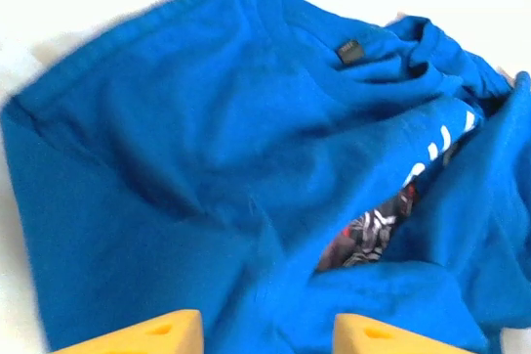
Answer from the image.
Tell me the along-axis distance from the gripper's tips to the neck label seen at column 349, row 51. around 211 millimeters
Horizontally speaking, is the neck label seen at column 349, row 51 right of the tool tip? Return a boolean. true
